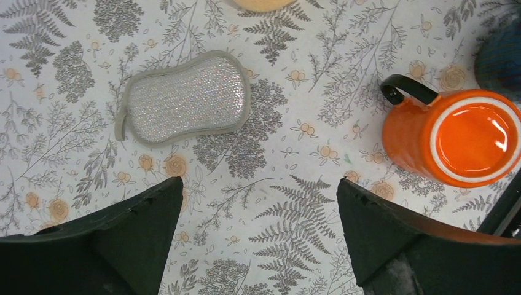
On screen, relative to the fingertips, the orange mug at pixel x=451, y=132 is higher.
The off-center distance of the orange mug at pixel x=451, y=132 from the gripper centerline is 16 centimeters right.
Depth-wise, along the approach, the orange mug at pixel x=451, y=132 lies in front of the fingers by 7 centimeters.
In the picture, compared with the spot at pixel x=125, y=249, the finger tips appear higher.
